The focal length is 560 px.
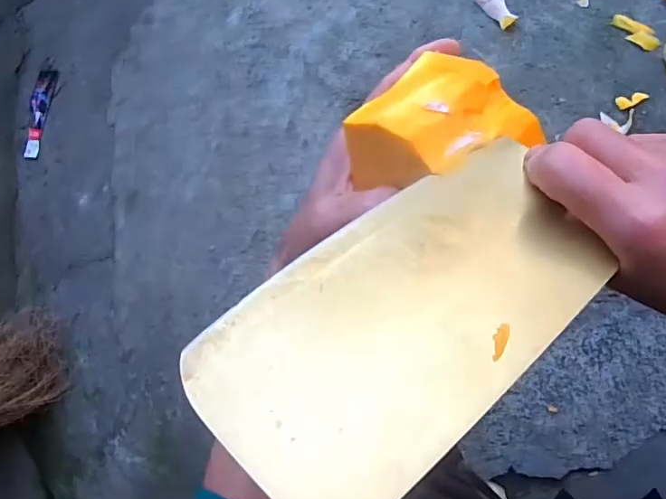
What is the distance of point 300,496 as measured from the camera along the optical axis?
0.463 feet

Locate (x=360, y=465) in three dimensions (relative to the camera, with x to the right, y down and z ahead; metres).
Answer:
(0.006, 0.059, 0.147)

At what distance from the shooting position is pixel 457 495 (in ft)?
1.101

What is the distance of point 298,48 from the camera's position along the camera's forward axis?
2.429 feet

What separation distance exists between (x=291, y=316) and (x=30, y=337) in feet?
2.896

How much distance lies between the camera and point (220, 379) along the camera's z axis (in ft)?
0.542

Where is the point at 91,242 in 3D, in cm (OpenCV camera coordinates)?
(-43.0, -1.9, 91.7)

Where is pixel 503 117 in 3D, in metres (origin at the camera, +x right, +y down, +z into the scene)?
(0.076, -0.062, 0.244)

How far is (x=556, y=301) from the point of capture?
0.591 ft

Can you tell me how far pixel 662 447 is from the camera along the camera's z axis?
1.581 ft

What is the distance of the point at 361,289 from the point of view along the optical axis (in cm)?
18.6

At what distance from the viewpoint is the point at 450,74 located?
244 mm

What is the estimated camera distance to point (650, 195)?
17.3 centimetres

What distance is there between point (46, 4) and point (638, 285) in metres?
1.430
